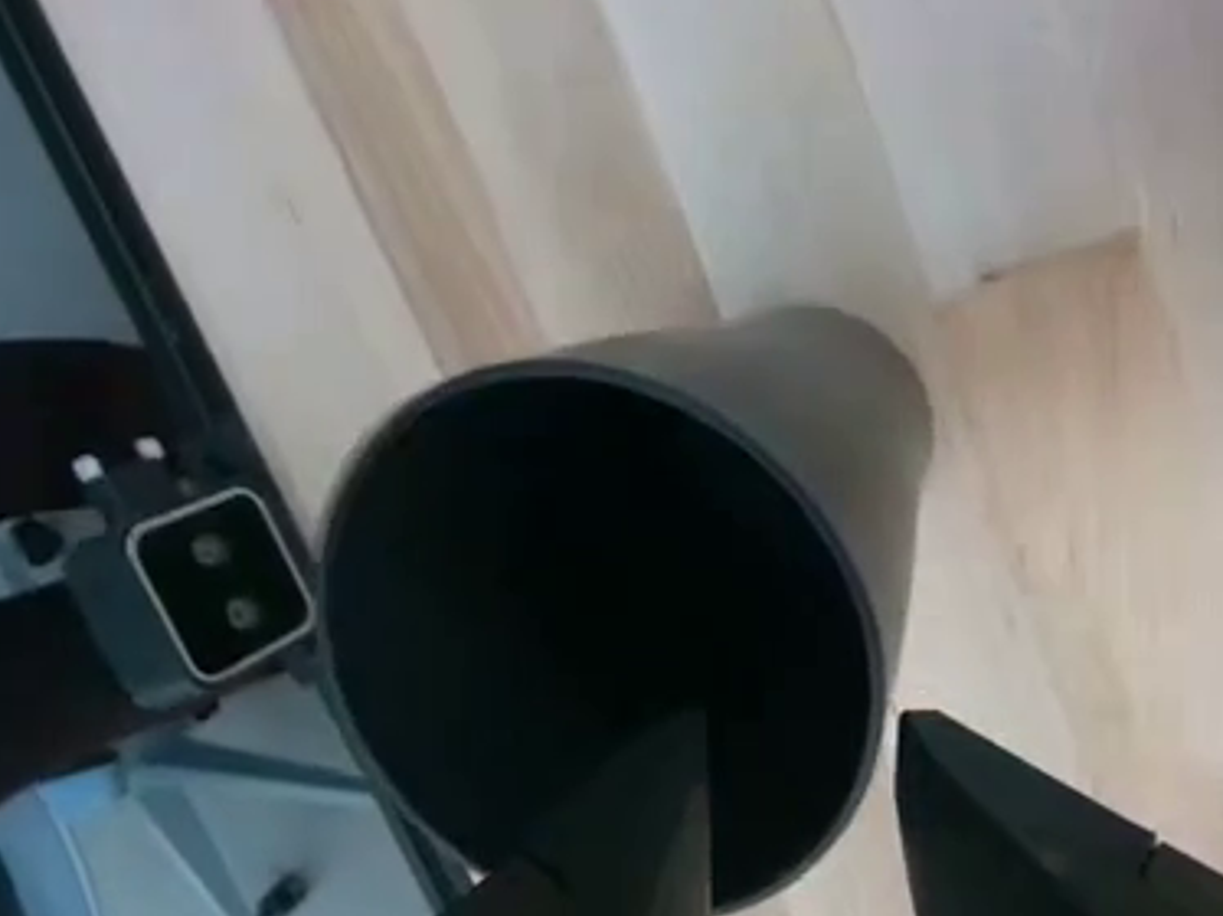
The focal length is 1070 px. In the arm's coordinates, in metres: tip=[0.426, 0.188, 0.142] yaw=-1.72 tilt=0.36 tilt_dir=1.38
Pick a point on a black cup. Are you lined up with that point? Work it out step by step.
Black cup: at (619, 528)
Going straight down, the gripper lands at: (1005, 452)
Error right in the image: about -0.063 m
Error up in the image: about -0.005 m
Image right, in the arm's axes = (cos(yaw), sin(yaw)) = (cos(-1.72), sin(-1.72)) = (-0.149, -0.989)
Image up, in the arm's axes = (-sin(yaw), cos(yaw)) = (0.989, -0.149)
Move = error right * image right + error up * image up = -0.063 * (-0.149, -0.989) + (-0.005) * (0.989, -0.149) = (0.004, 0.063) m
New position = tip + move = (0.426, 0.188) + (0.004, 0.063) = (0.430, 0.251) m
Distance to move = sqrt(0.004^2 + 0.063^2) = 0.063 m
Lined up (within 0.02 m)? 0.063 >= 0.02, so no
